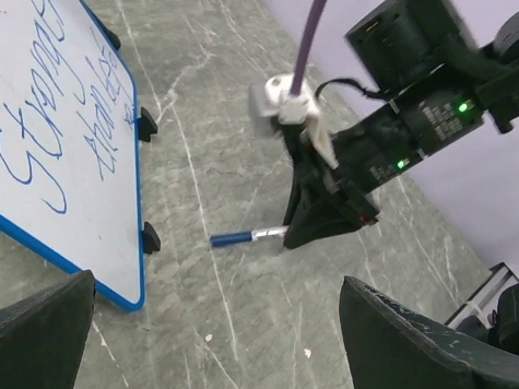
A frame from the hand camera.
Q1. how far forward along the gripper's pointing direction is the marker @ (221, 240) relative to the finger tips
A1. Approx. 198 mm.

